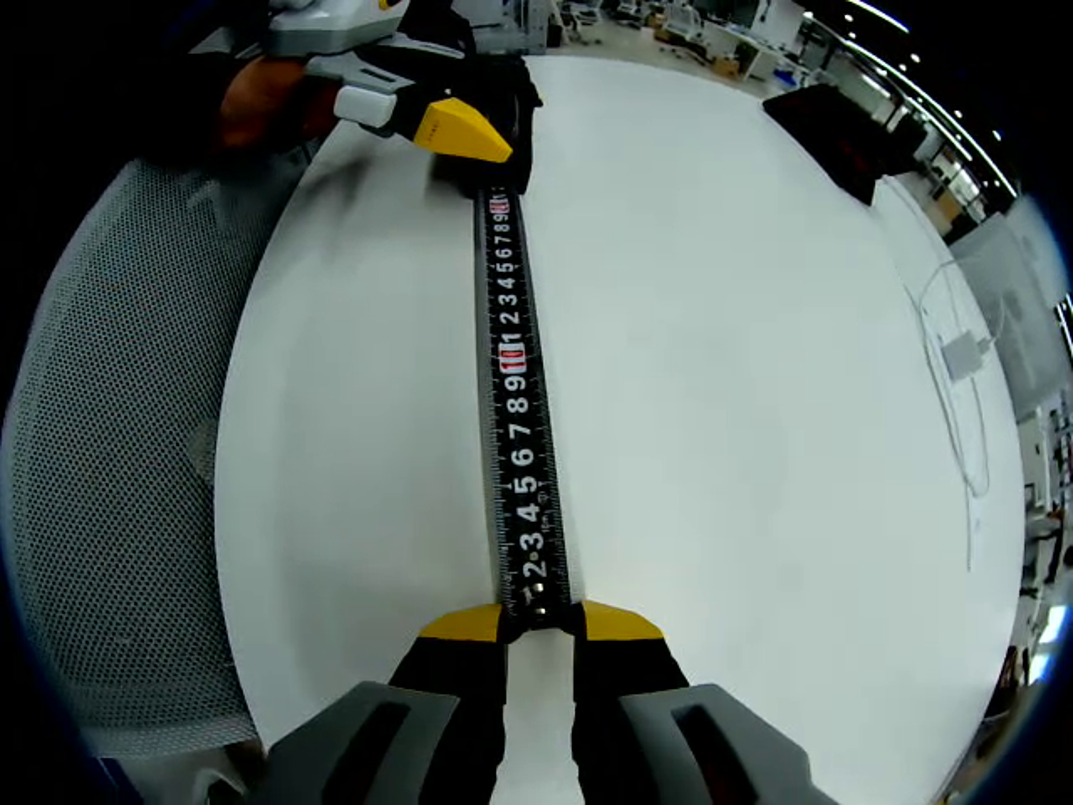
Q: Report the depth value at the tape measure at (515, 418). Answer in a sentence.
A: The camera is separated from the tape measure at (515, 418) by 12 cm.
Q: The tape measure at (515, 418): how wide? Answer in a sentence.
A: The tape measure at (515, 418) measures 2 cm across.
